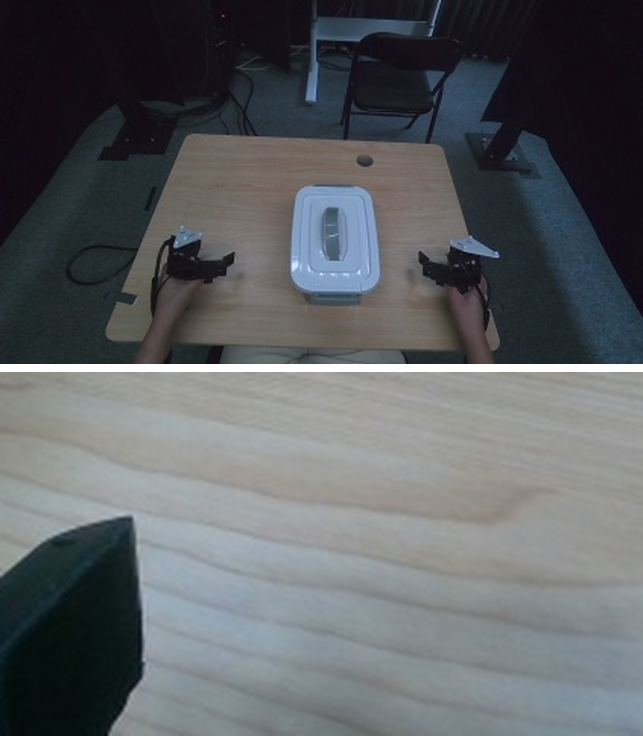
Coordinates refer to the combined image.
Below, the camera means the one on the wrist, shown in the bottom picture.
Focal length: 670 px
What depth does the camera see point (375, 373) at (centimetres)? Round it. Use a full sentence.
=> Looking through the camera, point (375, 373) is about 18 centimetres away.
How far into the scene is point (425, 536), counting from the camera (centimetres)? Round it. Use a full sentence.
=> In this image, the depth of point (425, 536) is roughly 15 centimetres.
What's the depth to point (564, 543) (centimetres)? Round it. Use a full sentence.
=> Relative to the camera, point (564, 543) sits at a depth of 14 centimetres.
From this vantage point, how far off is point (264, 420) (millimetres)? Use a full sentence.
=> Looking through the camera, point (264, 420) is about 168 millimetres away.
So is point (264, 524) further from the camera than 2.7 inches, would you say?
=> yep
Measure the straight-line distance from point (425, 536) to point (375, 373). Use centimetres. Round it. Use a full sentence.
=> Taking depth into account, point (425, 536) and point (375, 373) are 5 centimetres apart.
